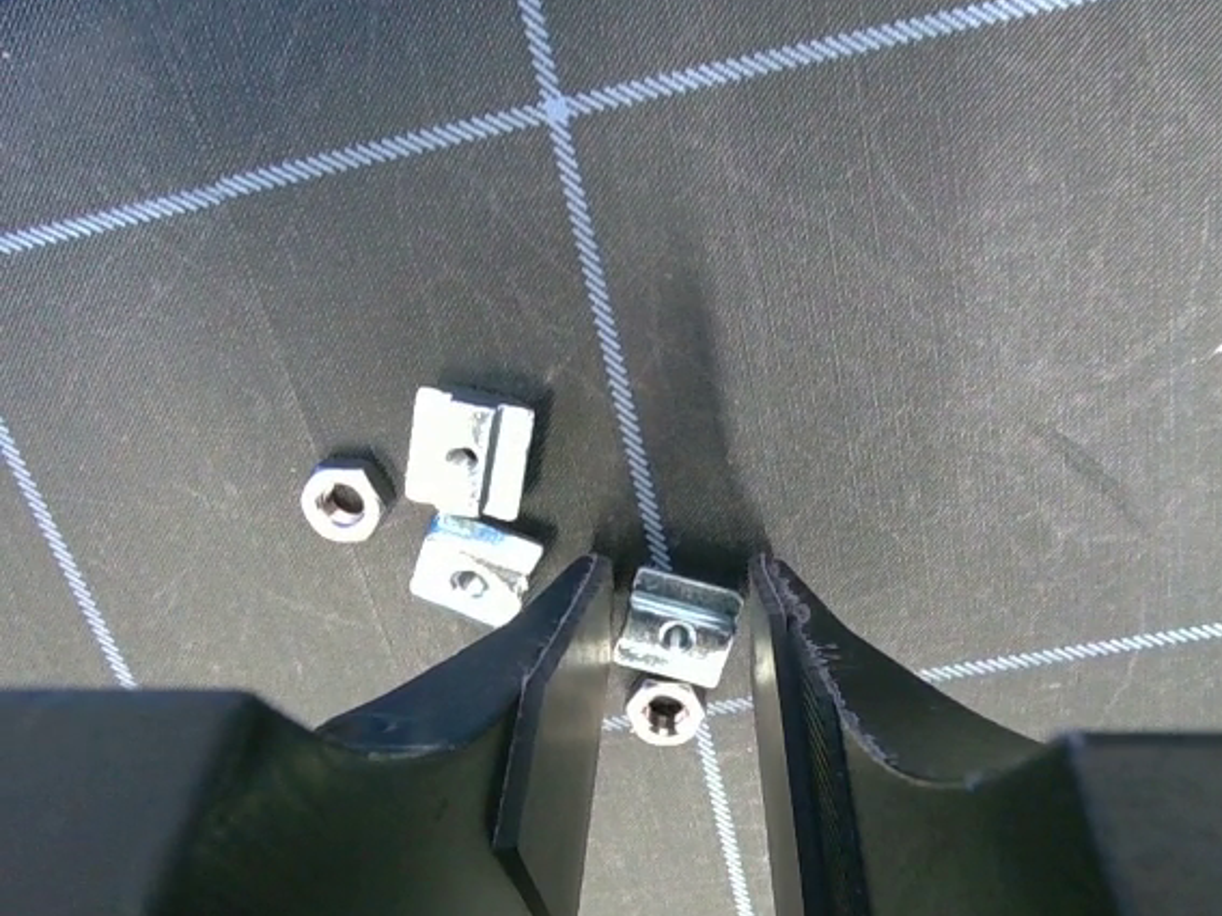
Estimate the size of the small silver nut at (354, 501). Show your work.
Real span ~ 1.5 cm
Edge pixels: (300, 501), (389, 501)
Apparent span = 389 - 300 = 89 px
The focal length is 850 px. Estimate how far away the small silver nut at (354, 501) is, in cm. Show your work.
Distance = focal length * real span / apparent span = 850 * 1.5 / 89 = 14.3 cm
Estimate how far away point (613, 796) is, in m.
0.170
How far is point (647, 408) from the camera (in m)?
0.142
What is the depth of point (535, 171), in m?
0.129
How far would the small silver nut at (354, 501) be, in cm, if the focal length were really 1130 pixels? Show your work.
Distance = focal length * real span / apparent span = 1130 * 1.5 / 89 = 19.0 cm
